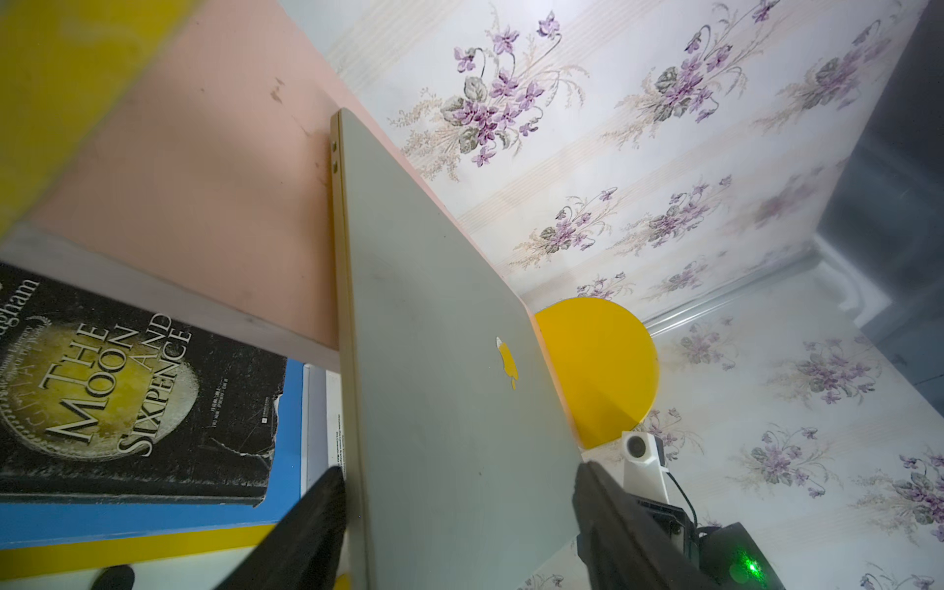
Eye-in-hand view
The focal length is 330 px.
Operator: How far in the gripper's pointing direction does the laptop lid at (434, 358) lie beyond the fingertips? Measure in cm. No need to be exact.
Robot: Along where the gripper points, the separation between its tips and the laptop lid at (434, 358) is 6 cm.
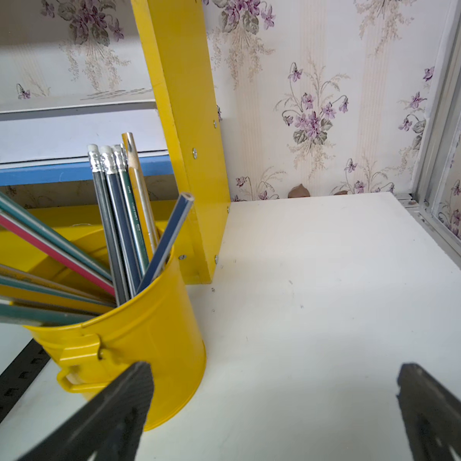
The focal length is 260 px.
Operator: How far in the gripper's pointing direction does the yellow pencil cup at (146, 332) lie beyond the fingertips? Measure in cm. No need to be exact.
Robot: Along where the gripper points, the separation between its tips and the yellow pencil cup at (146, 332) is 5 cm.
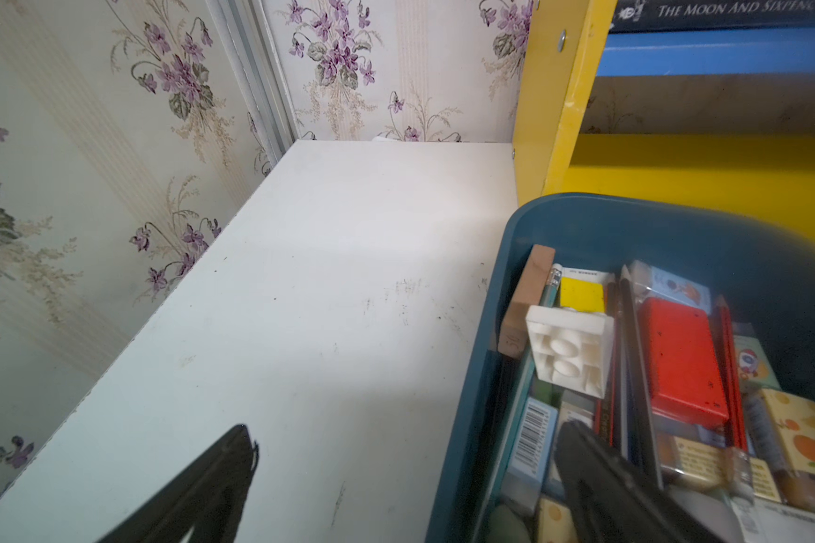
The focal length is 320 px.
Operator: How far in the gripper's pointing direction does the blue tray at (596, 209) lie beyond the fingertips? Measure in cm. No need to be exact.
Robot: Along where the gripper points, the separation between its tips and the blue tray at (596, 209) is 13 cm.
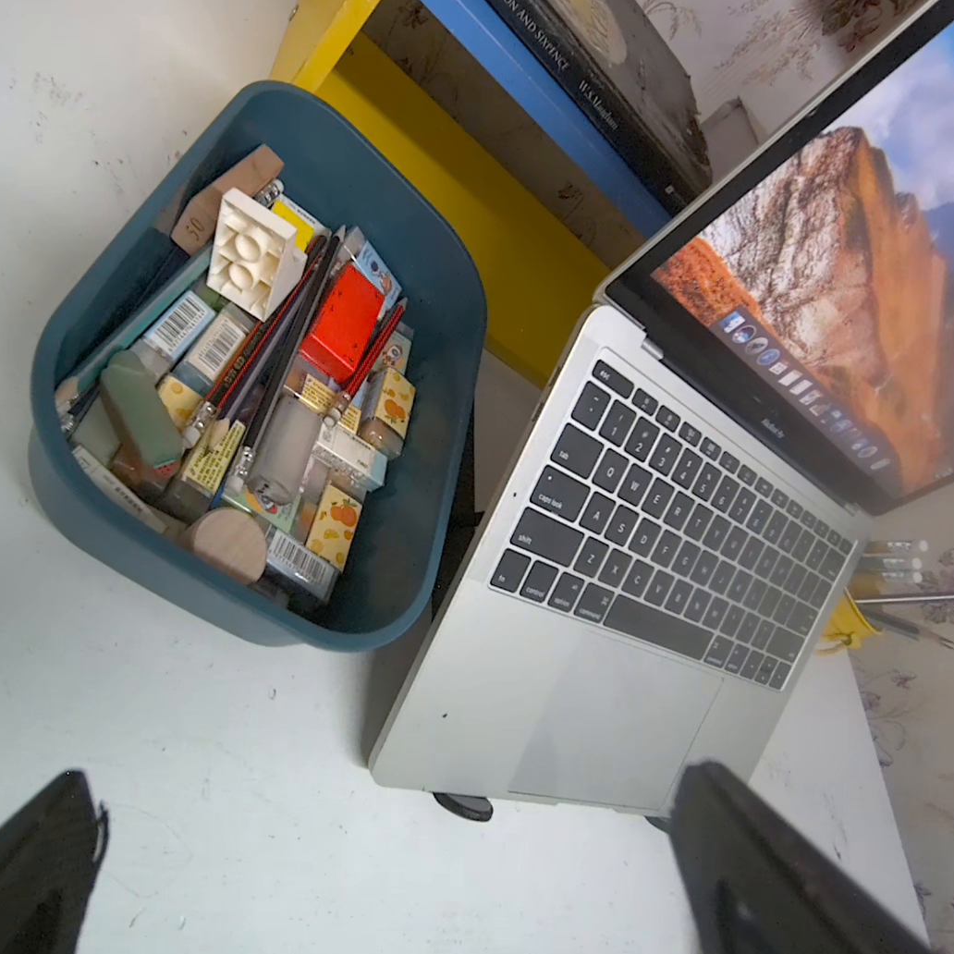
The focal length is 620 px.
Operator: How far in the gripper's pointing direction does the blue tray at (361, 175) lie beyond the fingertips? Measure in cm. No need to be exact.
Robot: Along where the gripper points, the separation between its tips and the blue tray at (361, 175) is 31 cm.
